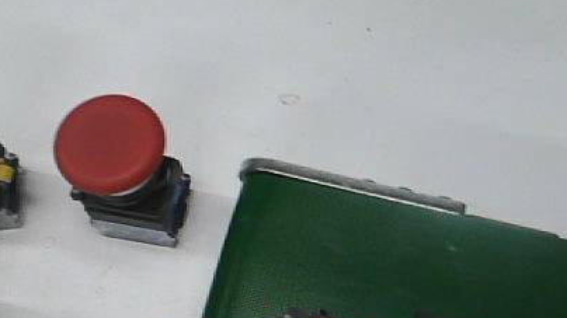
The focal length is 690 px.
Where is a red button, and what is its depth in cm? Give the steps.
Location: (110, 139)
Endpoints: (55, 145), (164, 145)
Apparent size = 164 - 55 = 109 px
Physical size: about 3.7 cm
Depth = focal length * physical size / apparent size = 690 * 3.7 / 109 = 23.4 cm
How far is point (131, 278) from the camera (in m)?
0.298
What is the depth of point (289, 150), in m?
0.320
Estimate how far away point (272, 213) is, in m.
0.236
